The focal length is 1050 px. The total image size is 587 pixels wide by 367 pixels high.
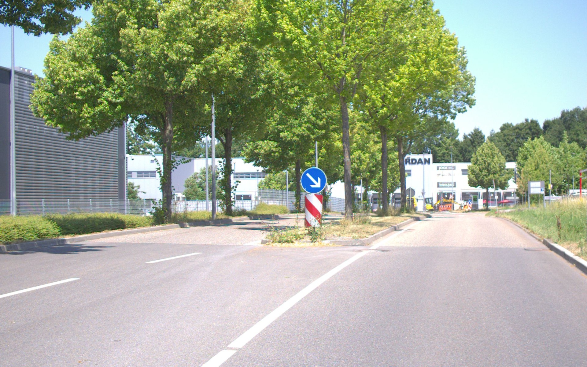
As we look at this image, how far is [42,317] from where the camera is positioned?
10.3 meters

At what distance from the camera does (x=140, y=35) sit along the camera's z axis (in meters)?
30.8

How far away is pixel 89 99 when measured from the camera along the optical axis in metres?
32.5

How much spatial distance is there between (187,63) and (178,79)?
21.4 inches

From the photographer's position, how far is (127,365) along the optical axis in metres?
7.89

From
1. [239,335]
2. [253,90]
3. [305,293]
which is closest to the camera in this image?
[239,335]

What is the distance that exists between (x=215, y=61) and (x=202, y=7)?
5.48ft

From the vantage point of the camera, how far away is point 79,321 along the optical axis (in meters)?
9.96

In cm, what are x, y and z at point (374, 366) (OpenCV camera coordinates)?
(65, 146, 824)

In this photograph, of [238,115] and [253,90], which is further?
[238,115]

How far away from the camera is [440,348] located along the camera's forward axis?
927 cm

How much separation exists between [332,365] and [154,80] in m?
24.0

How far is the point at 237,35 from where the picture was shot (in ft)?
112

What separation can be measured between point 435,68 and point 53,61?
16531 millimetres

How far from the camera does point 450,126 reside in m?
56.2

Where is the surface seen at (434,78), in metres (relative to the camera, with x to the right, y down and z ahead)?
(5.65, -3.99, 41.37)

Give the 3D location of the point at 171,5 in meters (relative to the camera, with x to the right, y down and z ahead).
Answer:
(-3.73, -5.40, 32.62)

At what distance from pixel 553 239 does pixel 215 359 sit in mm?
17229

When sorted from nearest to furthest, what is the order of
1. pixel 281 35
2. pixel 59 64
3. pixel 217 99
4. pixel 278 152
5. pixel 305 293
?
pixel 305 293, pixel 281 35, pixel 59 64, pixel 217 99, pixel 278 152

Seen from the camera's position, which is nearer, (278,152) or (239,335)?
(239,335)

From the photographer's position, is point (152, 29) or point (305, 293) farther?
point (152, 29)

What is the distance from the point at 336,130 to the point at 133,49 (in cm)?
3060

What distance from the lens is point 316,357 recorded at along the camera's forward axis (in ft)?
28.1
